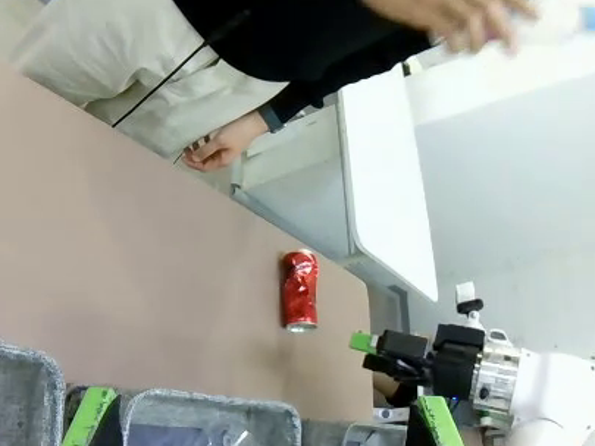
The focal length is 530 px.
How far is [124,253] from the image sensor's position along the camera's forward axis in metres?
0.600

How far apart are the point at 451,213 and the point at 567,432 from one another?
7.701 feet

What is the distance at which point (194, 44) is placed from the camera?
2.260 ft

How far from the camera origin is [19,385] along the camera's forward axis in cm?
37.7

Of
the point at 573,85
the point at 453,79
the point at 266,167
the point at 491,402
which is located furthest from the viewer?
the point at 266,167

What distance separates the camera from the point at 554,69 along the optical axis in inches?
74.04

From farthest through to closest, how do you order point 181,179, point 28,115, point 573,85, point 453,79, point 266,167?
point 266,167 → point 453,79 → point 573,85 → point 181,179 → point 28,115

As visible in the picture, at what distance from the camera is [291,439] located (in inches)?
24.59

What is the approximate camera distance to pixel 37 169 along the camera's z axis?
0.521 metres

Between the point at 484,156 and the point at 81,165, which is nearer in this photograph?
the point at 81,165

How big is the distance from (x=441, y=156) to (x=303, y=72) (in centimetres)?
173.9

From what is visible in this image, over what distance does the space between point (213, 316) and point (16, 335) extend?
0.302 m

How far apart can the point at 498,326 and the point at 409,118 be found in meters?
2.011

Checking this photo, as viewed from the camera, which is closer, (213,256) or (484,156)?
(213,256)

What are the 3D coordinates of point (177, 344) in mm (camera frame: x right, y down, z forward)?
(-147, 148, 630)

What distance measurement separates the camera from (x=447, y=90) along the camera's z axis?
214.0cm

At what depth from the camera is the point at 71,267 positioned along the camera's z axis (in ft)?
1.730

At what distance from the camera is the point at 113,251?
0.586m

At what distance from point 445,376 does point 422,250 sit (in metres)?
1.064

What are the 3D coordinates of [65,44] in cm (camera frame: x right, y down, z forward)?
(-32.9, -26.8, 69.8)

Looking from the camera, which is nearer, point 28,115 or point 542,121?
point 28,115

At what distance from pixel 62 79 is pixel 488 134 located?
188.0 cm

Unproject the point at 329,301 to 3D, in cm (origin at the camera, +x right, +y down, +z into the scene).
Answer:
(6.3, 14.8, 100.2)
